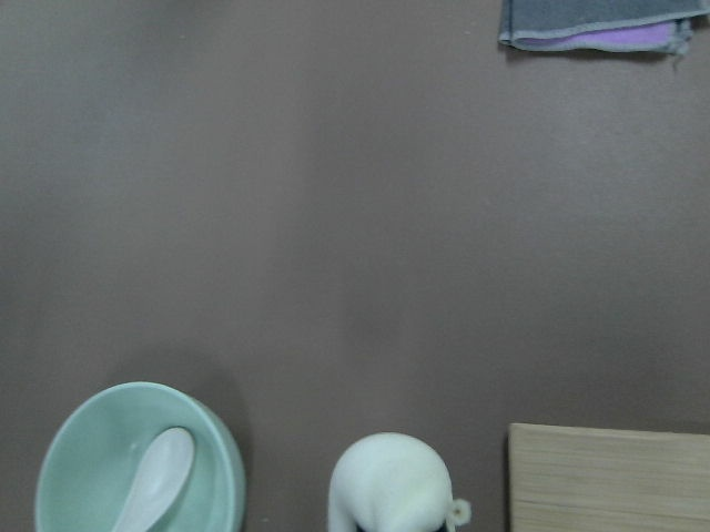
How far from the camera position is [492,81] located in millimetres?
375

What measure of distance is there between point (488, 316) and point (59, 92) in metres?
0.444

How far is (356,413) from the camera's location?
1.111ft

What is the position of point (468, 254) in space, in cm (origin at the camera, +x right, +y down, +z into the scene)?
(7.6, -0.7, 34.7)

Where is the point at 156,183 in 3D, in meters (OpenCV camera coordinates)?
(-0.166, -0.068, 0.428)

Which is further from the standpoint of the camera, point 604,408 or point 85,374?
point 85,374

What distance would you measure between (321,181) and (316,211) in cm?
2.4

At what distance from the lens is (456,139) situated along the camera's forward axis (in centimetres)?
37.0

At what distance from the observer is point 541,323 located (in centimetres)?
32.4

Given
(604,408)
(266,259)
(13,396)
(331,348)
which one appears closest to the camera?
(604,408)

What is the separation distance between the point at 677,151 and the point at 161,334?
38.2cm

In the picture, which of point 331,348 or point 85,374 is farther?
point 85,374

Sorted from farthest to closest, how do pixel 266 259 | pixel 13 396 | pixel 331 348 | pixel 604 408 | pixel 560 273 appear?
pixel 13 396, pixel 266 259, pixel 331 348, pixel 560 273, pixel 604 408

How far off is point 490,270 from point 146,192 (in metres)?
0.286

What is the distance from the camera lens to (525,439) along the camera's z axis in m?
0.295

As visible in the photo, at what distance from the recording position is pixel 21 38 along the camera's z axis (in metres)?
0.519

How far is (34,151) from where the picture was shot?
0.474 meters

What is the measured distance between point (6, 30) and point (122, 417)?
1.454 ft

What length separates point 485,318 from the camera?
0.334m

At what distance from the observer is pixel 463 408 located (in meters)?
0.323

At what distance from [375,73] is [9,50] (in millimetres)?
393

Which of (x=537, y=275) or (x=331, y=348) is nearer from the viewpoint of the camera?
(x=537, y=275)

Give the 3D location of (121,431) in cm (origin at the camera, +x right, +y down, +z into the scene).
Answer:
(-16.1, 11.5, 35.1)
